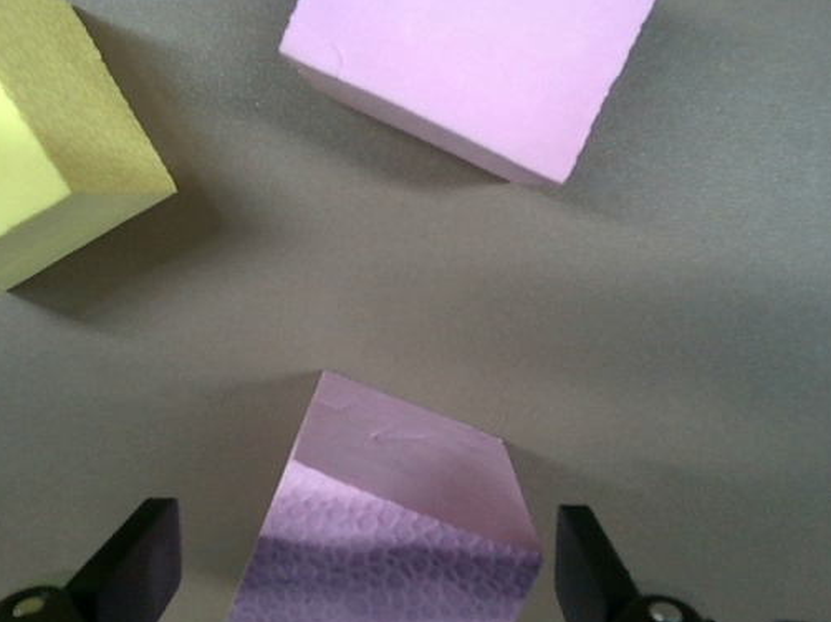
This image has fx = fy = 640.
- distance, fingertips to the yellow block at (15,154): 119 millimetres
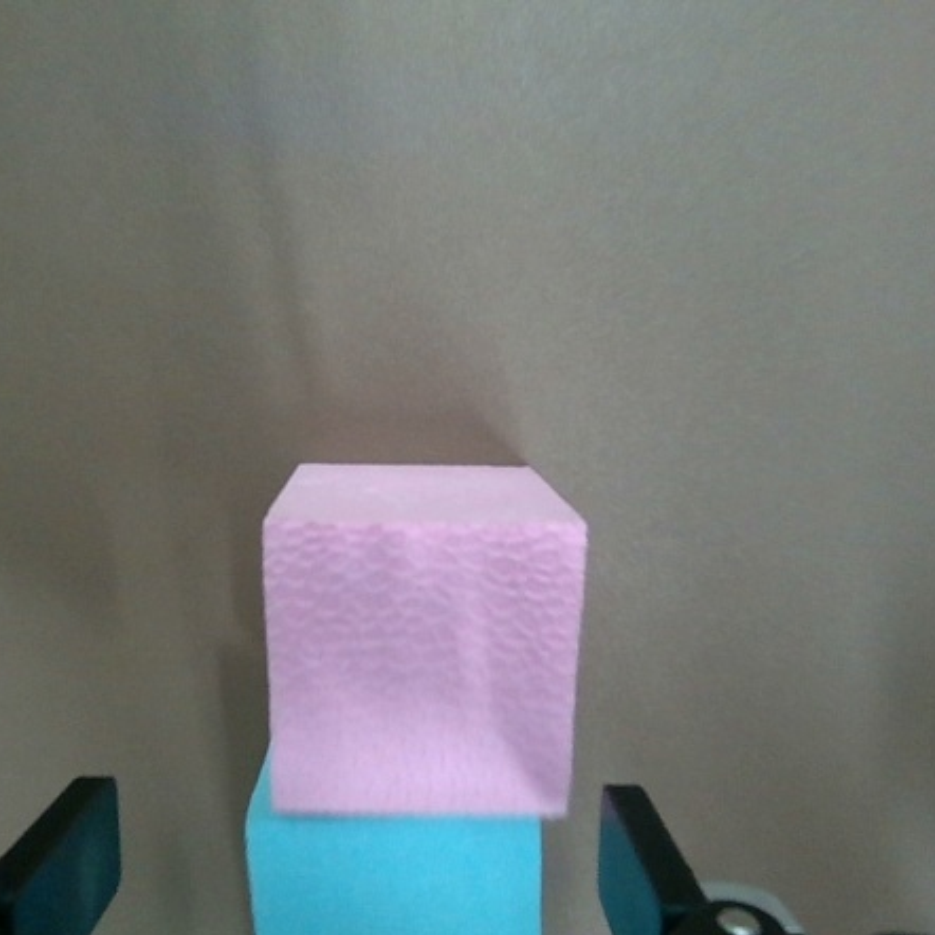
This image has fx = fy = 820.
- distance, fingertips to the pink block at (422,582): 55 millimetres
